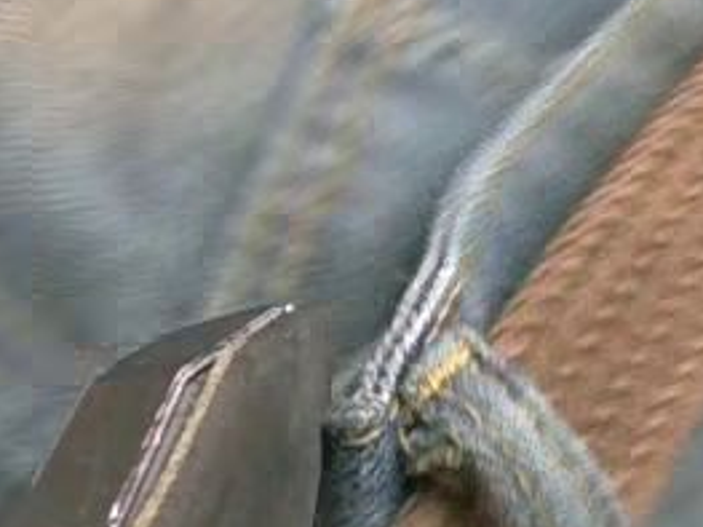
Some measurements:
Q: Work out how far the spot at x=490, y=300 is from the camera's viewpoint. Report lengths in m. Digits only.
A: 0.126
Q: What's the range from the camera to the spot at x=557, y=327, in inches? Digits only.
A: 4.7
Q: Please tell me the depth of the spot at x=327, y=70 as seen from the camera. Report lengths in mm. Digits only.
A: 159
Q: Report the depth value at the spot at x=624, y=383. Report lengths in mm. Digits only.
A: 119
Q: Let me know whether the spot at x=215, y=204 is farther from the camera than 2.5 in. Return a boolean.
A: true
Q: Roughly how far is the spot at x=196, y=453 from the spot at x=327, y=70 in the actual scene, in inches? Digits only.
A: 3.6
